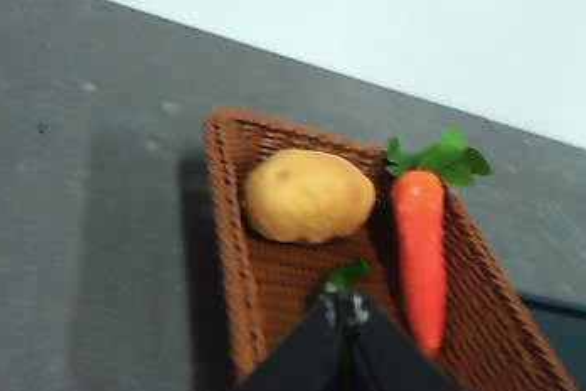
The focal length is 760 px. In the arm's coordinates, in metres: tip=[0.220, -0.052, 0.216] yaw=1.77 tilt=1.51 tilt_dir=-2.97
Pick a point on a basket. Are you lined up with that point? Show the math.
Basket: pixel (302, 280)
Where the gripper would land if lowered straight down: below the image
Gap right in the image ≈ 0.049 m
Gap up in the image ≈ 0.304 m
Image right, in the arm's axes = (cos(yaw), sin(yaw)) = (cos(1.77), sin(1.77)) = (-0.198, 0.980)
Image up, in the arm's axes = (-sin(yaw), cos(yaw)) = (-0.980, -0.198)
Move = gap right × image right + gap up × image up = 0.049 × (-0.198, 0.980) + 0.304 × (-0.980, -0.198) = (-0.308, -0.012) m
Goal = tip + move = (0.220, -0.052) + (-0.308, -0.012) = (-0.088, -0.064) m
Length of the move = √((-0.308)² + (-0.012)²) = 0.308 m
Lined up (within 0.02 m)? 0.308 ≥ 0.02, so no
